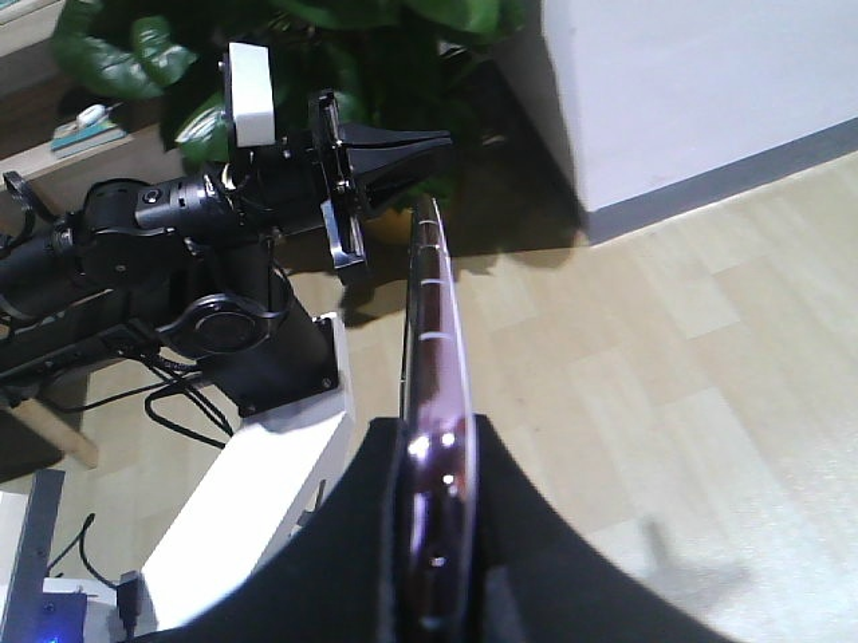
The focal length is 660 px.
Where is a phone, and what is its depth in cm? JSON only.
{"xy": [432, 348], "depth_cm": 11.3}
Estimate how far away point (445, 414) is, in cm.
10.6
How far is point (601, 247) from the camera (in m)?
1.581
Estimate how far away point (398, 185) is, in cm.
45.3
